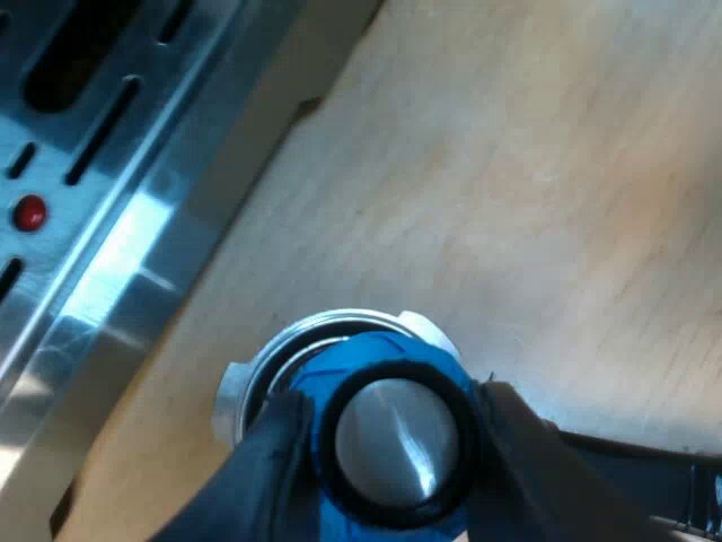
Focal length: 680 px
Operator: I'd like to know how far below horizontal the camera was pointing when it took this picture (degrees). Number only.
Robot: 77
